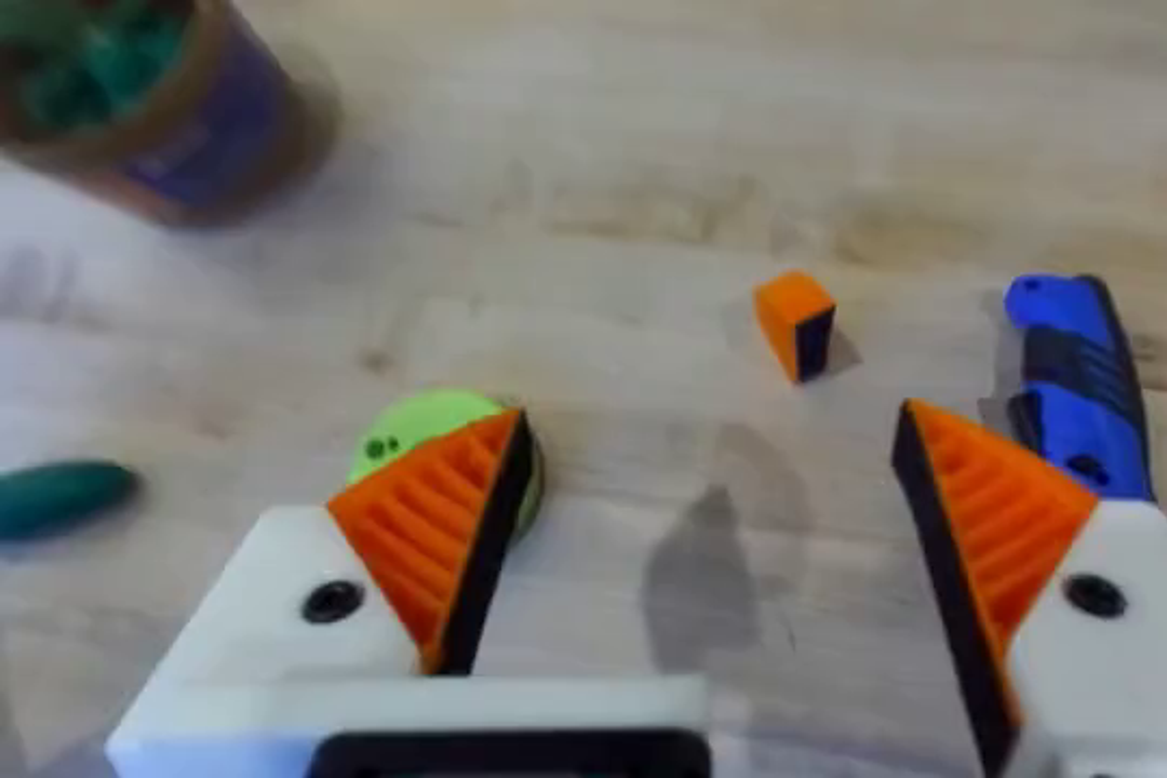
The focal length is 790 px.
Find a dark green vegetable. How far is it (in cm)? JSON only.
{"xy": [59, 493], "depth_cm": 38.4}
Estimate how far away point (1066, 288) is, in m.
0.35
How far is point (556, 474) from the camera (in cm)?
38.5
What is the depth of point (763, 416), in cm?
38.1
